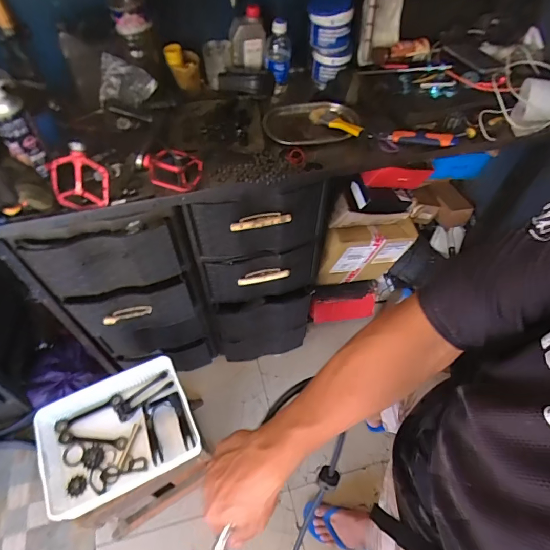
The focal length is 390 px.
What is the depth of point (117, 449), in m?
0.891
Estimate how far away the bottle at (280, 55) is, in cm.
93.0
